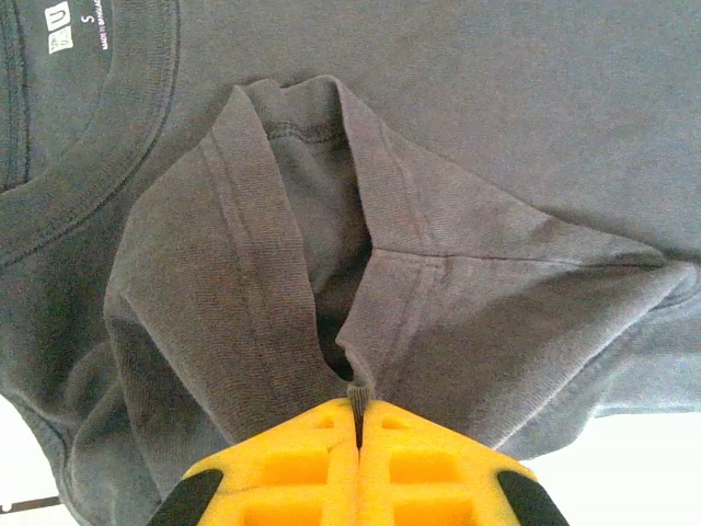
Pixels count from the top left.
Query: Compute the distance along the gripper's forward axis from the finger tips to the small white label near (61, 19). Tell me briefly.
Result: That'd be 130 millimetres.
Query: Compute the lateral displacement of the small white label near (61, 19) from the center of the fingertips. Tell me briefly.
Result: Something like 118 millimetres left.
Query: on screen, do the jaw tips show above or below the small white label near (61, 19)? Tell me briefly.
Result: The jaw tips appear below the small white label near (61, 19) in the shot.
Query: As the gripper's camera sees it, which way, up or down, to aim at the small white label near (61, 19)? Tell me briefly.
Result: Up, in the image.
